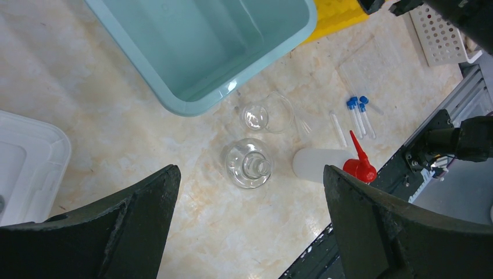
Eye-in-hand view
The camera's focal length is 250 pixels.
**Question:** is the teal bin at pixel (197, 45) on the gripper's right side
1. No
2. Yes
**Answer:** 1

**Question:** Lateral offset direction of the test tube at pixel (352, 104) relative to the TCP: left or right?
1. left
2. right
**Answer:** 2

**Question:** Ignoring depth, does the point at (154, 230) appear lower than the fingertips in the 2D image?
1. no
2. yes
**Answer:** 2

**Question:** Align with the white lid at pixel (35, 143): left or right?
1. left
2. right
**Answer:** 1

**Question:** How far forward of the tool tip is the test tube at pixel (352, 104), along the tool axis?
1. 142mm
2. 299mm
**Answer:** 2

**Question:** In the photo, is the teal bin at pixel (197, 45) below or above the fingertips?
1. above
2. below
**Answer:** 1

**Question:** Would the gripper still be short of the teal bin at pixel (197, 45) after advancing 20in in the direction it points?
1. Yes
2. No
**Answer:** 2

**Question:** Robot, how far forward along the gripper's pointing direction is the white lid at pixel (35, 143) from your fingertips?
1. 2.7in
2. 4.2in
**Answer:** 2

